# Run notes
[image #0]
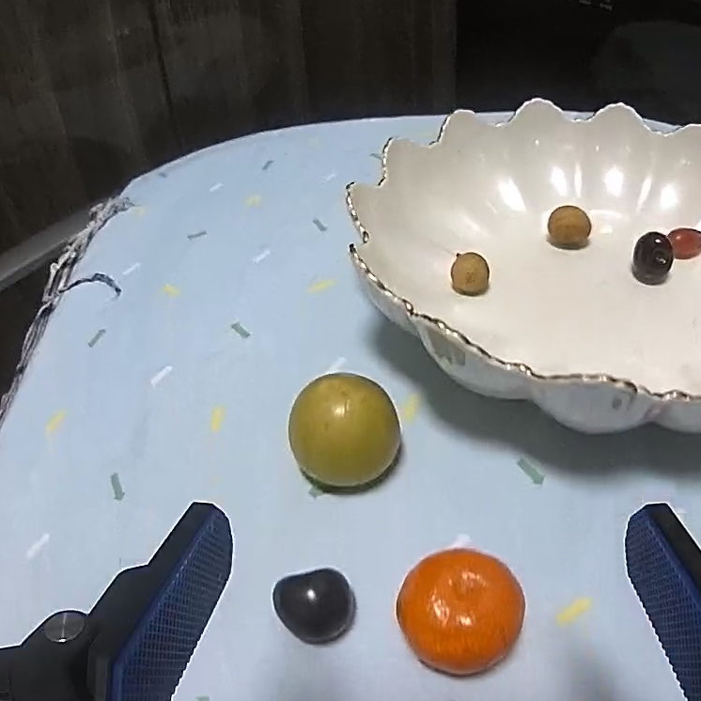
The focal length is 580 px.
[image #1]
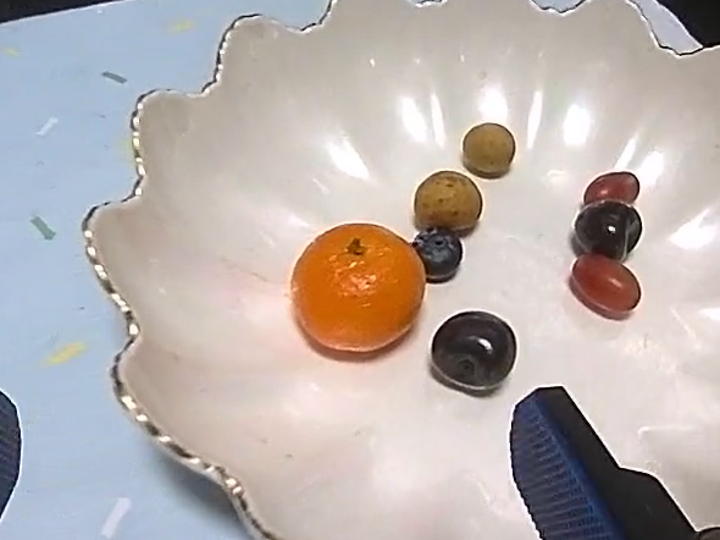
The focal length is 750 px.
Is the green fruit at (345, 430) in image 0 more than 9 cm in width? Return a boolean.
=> false
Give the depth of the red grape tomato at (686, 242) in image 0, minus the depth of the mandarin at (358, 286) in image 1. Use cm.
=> 9.6 cm
